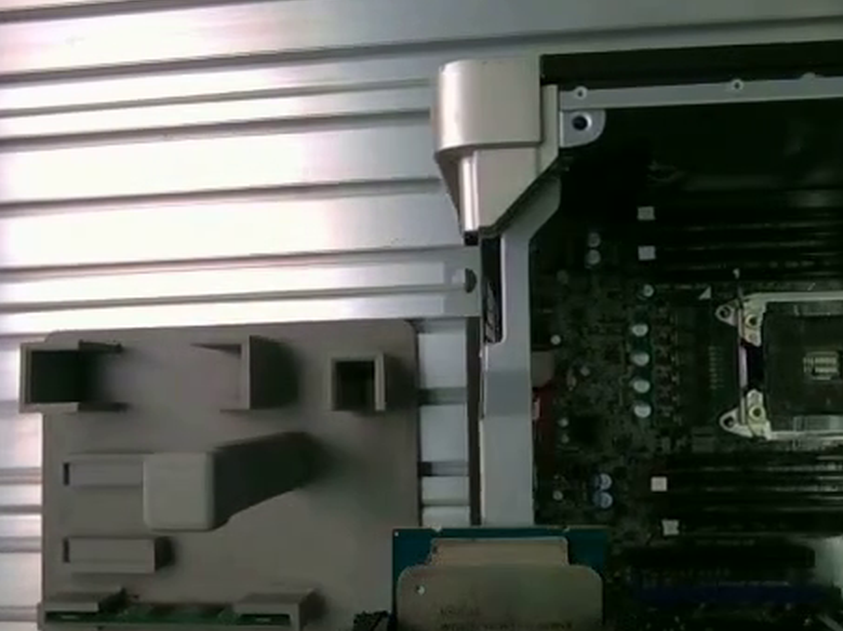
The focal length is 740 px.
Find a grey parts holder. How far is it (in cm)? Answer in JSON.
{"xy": [231, 483], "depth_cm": 29.0}
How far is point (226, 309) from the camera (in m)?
0.424
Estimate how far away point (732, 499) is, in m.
0.372
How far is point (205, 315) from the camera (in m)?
0.424
